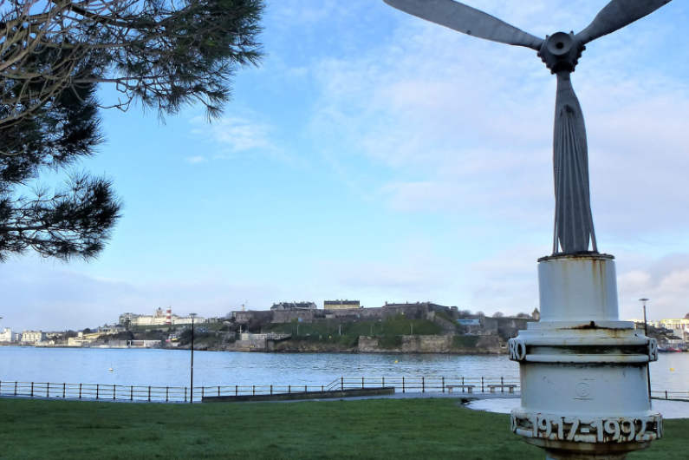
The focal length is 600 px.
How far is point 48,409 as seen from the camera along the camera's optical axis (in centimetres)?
1947

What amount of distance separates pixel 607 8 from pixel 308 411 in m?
17.9

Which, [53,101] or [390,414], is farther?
[390,414]

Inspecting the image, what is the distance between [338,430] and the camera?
47.8ft

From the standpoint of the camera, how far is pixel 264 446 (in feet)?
37.2

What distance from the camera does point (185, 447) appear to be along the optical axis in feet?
37.0

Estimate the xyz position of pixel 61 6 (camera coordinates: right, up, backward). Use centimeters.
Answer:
(-283, 223, -596)

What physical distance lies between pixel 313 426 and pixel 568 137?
13.8 m

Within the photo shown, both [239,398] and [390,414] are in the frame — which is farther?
[239,398]

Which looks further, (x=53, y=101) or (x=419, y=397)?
(x=419, y=397)

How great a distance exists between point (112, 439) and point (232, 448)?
3072 millimetres

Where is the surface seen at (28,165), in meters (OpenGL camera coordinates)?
(-6.40, 1.31, -12.09)

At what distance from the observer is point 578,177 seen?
301 centimetres

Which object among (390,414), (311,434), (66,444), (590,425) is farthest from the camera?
(390,414)

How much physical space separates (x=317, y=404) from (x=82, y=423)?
28.2 feet

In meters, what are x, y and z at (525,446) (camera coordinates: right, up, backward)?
(3.56, -4.25, -11.74)

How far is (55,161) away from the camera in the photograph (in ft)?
40.2

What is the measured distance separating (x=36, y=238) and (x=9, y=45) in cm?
806

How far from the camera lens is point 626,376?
2633 mm

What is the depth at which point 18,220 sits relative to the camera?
40.3 ft

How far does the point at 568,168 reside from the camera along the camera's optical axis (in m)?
3.03

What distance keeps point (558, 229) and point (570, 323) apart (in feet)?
1.69

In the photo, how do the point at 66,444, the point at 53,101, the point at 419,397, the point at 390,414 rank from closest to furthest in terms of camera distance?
1. the point at 53,101
2. the point at 66,444
3. the point at 390,414
4. the point at 419,397
